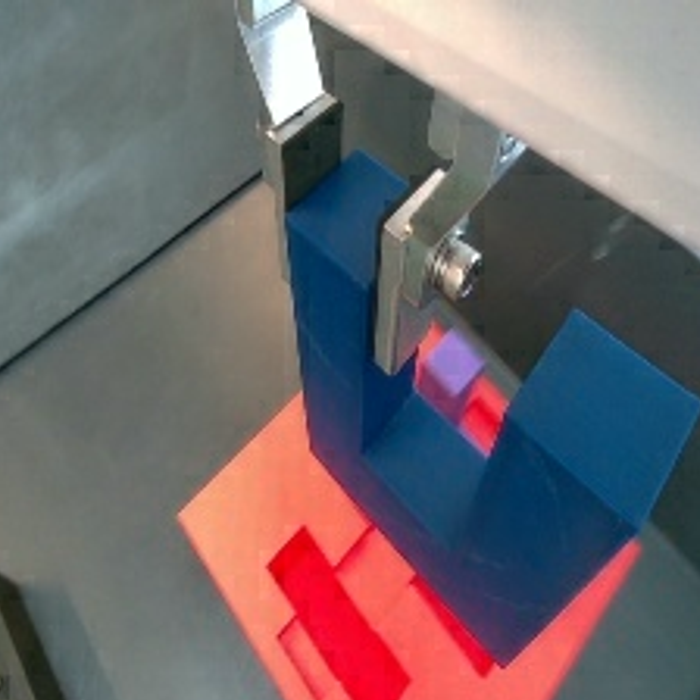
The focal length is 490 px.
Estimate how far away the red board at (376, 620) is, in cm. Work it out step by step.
True size ≈ 24.6 cm
Opposite edges: (191, 540), (552, 697)
Size in the image = √((552 − 191)² + (697 − 540)²) = 394 px
Distance from the camera = focal length × true size / size in the image = 490 × 24.6 / 394 = 30.6 cm
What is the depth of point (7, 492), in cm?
40.3
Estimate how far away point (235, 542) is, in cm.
33.7
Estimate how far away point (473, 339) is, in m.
0.469
